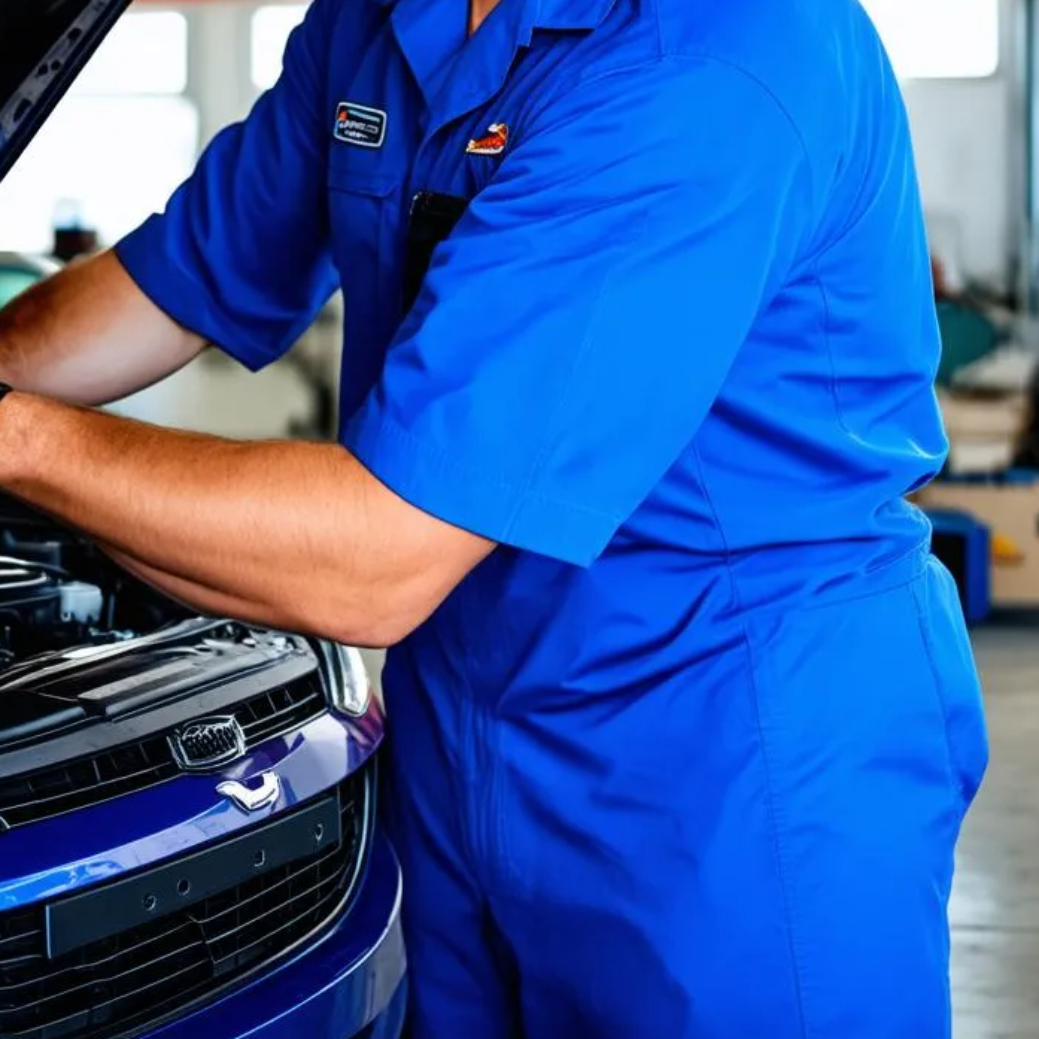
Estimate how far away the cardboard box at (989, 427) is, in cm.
653.1
